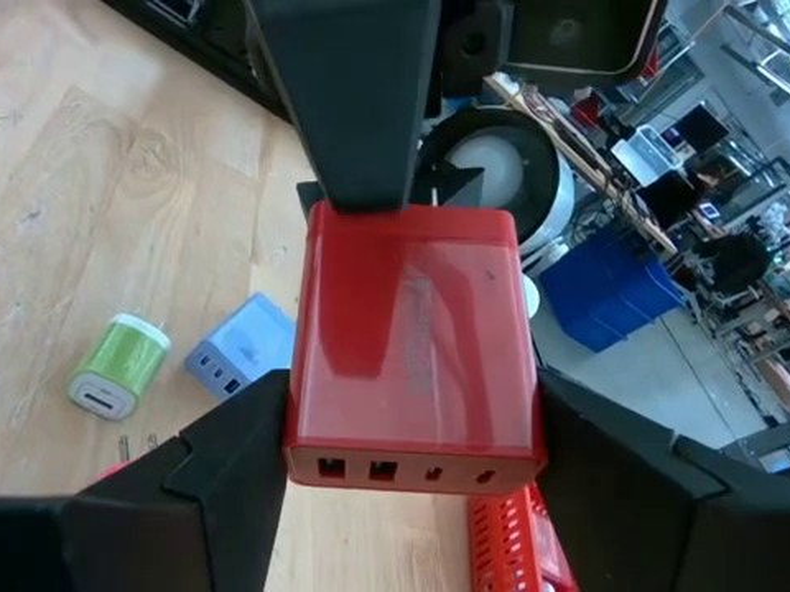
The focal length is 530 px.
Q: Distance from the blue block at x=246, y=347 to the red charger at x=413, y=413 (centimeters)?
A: 19.0 cm
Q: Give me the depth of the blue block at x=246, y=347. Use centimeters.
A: 26.6 cm
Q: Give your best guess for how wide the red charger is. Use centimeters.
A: 4.2 cm
